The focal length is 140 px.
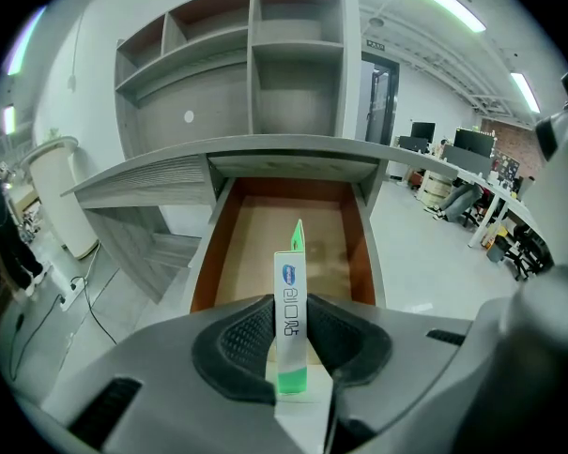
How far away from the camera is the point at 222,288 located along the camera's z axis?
6.31 inches

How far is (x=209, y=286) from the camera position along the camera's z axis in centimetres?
14.0

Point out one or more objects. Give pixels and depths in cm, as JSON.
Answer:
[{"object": "slim white-and-green box", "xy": [291, 309], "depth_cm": 9.1}, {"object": "open wooden drawer", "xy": [257, 228], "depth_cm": 20.8}]

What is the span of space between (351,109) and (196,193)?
1.781 ft

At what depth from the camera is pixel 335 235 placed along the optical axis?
0.203 m

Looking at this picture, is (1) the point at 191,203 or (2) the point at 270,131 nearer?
(1) the point at 191,203

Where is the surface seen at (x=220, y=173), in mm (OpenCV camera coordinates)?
(-88, -74, 179)

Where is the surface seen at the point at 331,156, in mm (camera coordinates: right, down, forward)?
(51, -76, 139)

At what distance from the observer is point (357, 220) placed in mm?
167

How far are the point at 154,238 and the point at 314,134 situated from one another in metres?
0.846

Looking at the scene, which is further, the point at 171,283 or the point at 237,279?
the point at 171,283

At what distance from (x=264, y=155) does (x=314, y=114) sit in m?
0.414

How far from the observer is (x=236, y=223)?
21.1cm

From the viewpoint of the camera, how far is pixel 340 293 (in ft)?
0.523

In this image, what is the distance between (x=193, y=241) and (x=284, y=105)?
65.3cm

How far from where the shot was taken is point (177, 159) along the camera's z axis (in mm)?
147

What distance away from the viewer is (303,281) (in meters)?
0.095

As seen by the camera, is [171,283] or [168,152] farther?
[171,283]
